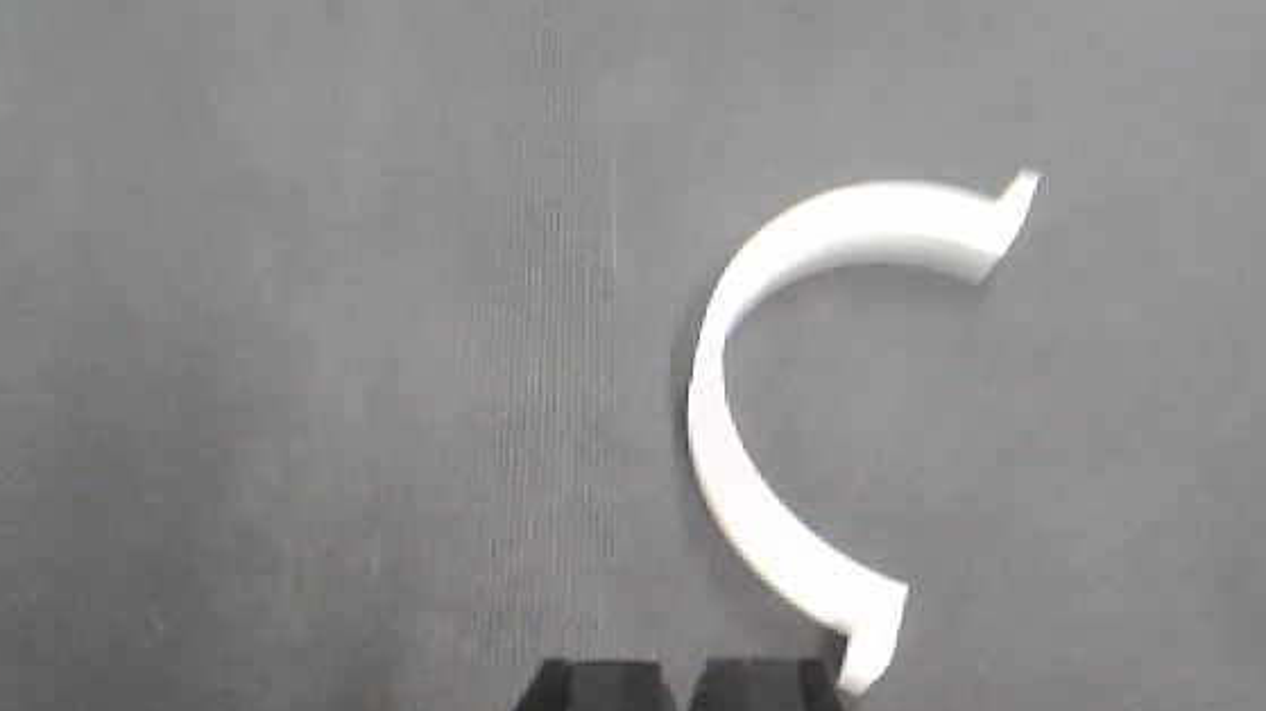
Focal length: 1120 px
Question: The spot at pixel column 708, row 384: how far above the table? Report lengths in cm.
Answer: About 2.2 cm

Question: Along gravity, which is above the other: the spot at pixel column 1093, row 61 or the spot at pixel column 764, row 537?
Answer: The spot at pixel column 764, row 537

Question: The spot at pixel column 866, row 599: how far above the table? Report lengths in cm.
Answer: About 2.7 cm

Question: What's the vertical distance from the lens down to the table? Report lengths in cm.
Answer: About 33.5 cm

